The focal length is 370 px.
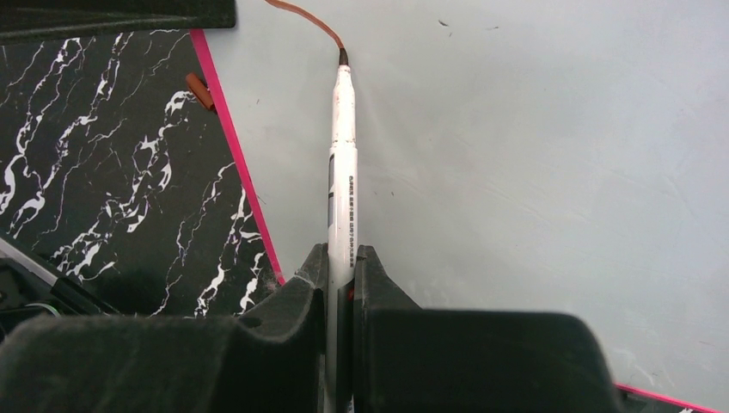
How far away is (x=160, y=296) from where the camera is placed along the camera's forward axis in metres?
0.351

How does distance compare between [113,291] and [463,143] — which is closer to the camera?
[463,143]

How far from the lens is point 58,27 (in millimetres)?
114

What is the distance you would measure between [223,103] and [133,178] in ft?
0.863

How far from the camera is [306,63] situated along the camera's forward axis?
143mm

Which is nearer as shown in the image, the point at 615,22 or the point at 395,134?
the point at 615,22

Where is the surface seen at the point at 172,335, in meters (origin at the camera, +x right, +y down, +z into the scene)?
(-0.017, 0.011, 0.032)

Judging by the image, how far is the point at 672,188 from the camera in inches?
5.67

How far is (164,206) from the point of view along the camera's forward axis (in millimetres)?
360

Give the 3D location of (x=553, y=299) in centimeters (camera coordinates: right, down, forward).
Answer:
(10.7, 5.1, 21.1)

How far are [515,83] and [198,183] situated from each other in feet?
1.027

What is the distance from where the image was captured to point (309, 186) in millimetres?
192

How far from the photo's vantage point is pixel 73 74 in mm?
395

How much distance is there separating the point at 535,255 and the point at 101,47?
0.464m

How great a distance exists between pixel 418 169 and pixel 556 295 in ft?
0.374

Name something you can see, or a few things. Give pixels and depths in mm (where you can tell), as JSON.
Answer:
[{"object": "cap", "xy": [199, 90]}, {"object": "short curved red-brown stroke", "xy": [321, 25], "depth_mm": 131}, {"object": "white marker pen", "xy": [343, 155], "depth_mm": 127}]

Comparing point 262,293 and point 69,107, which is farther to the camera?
point 69,107

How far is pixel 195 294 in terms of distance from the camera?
34.5cm
